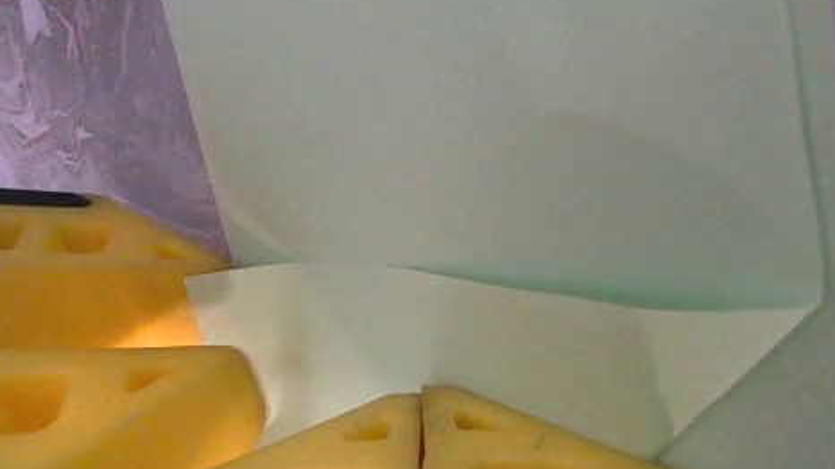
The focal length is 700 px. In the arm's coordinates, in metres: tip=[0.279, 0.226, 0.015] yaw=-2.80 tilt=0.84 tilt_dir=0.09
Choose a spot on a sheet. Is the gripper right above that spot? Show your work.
Sheet: at (470, 52)
Going straight down, the gripper lands at: (438, 417)
Offset right in the image ~ 0.007 m
Offset up in the image ~ 0.050 m
Image right, in the arm's axes = (cos(yaw), sin(yaw)) = (cos(-2.80), sin(-2.80)) = (-0.942, -0.335)
Image up, in the arm's axes = (-sin(yaw), cos(yaw)) = (0.335, -0.942)
Move = offset right * image right + offset up * image up = 0.007 * (-0.942, -0.335) + 0.050 * (0.335, -0.942) = (0.010, -0.049) m
New position = tip + move = (0.279, 0.226) + (0.010, -0.049) = (0.289, 0.177) m
Length of the move = sqrt(0.010**2 + (-0.049)**2) = 0.050 m
Lined up (within 0.02 m)? 0.050 >= 0.02, so no
